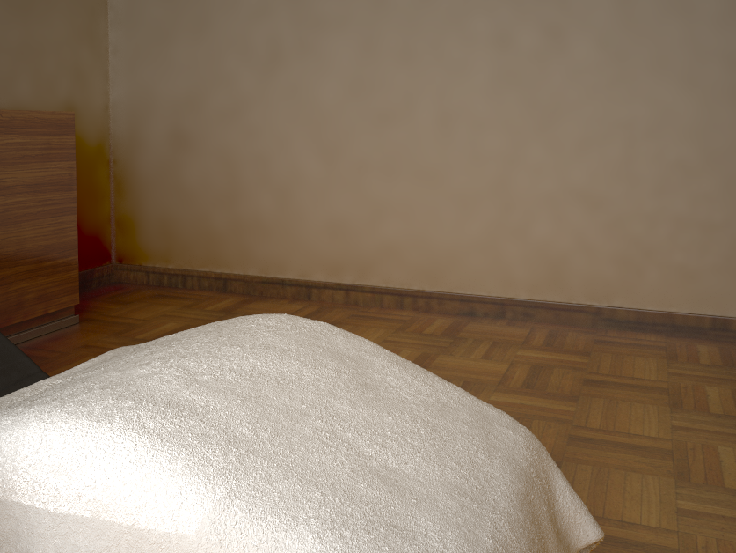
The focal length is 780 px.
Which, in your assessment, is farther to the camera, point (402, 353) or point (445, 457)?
point (402, 353)

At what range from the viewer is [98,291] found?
154 inches

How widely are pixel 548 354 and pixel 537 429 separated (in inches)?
29.6

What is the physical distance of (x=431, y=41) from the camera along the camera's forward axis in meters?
3.37

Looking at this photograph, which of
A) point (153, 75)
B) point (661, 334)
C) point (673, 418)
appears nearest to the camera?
point (673, 418)

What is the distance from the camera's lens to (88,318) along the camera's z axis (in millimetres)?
3394

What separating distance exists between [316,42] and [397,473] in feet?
9.47

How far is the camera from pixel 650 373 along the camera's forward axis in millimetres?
2772

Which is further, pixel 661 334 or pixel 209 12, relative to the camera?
pixel 209 12

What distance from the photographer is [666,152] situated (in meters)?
3.15

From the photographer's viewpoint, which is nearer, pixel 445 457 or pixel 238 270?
pixel 445 457

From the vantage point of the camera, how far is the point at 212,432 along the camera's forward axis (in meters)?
0.93

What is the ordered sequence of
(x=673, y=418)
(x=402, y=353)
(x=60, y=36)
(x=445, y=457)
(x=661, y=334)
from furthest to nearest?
(x=60, y=36) > (x=661, y=334) > (x=402, y=353) > (x=673, y=418) > (x=445, y=457)

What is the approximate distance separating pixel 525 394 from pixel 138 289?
2236 millimetres

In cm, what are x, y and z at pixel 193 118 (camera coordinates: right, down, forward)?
(-89, -80, 384)

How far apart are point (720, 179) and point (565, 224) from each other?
620 millimetres

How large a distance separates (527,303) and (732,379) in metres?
0.92

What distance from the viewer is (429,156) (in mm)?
3472

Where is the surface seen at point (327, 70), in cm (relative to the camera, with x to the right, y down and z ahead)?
(-19, -96, 356)

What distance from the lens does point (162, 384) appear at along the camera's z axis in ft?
3.38

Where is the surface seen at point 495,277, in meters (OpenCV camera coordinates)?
(0.56, 0.00, 3.47)

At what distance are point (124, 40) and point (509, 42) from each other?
78.5 inches

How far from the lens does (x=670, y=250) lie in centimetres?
321
